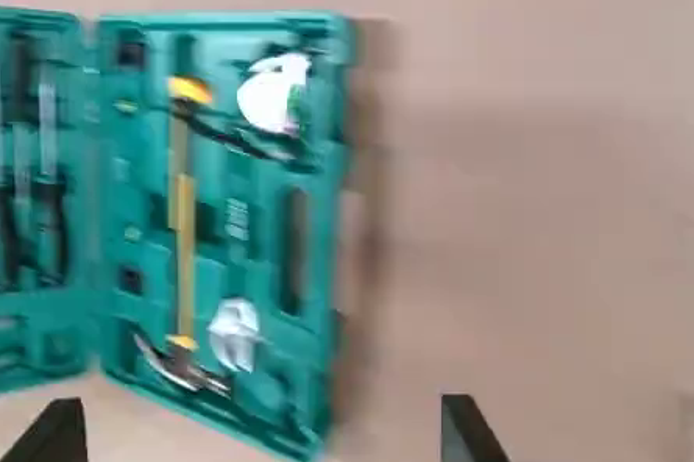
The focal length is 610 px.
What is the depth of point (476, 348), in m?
0.42
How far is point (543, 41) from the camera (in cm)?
37.3
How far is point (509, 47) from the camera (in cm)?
38.5
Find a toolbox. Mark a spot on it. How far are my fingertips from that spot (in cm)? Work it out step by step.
Where the fingertips would meet: pixel (268, 398), depth ≈ 15.6 cm
Toolbox: pixel (41, 192), depth ≈ 55.7 cm
Forward = object depth - fingertip depth = 55.7 - 15.6 = 40.1 cm
Right of the fingertips ≈ -23.2 cm
Down from the fingertips ≈ -4.9 cm
Total distance = √(forward² + right² + down²) = √(40.1² + (-23.2)² + (-4.9)²) = 46.6 cm
